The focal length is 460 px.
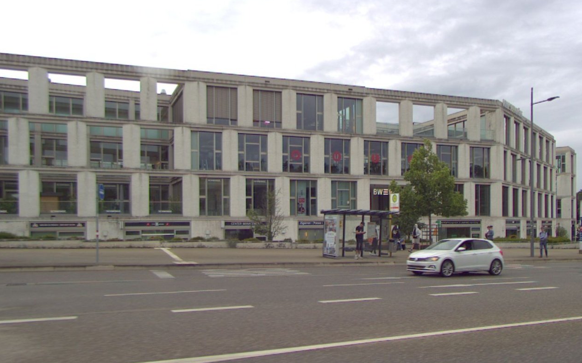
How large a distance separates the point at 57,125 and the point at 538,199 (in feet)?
207

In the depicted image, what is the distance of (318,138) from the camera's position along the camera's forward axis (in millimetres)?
44483

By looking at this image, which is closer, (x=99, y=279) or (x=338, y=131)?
(x=99, y=279)

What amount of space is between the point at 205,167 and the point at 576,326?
36551 mm

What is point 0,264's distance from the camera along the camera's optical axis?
49.9 ft

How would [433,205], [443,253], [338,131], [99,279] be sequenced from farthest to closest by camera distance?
[338,131] > [433,205] > [443,253] > [99,279]

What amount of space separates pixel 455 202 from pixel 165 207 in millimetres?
24843

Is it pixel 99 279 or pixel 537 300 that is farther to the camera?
pixel 99 279

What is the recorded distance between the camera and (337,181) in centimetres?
4550

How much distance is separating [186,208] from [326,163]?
1411cm

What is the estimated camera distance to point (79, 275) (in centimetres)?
1429

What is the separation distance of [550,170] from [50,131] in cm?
6988

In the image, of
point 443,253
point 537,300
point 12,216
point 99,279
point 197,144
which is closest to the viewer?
point 537,300

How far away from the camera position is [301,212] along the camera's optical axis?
43.8 meters

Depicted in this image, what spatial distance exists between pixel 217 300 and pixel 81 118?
33.6m

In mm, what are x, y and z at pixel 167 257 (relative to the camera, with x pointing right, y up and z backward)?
(-5324, -3169, -19463)

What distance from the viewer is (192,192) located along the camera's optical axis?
4020 centimetres

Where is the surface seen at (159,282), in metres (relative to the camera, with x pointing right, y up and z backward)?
(-3.76, -2.78, -12.82)

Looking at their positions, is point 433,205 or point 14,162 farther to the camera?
point 14,162

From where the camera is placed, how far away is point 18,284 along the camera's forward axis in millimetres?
12118

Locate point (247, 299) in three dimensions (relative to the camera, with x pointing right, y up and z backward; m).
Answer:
(-0.89, -2.35, -9.25)

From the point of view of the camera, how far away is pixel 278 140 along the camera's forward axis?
43.1 metres

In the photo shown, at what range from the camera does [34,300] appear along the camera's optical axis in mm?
9228
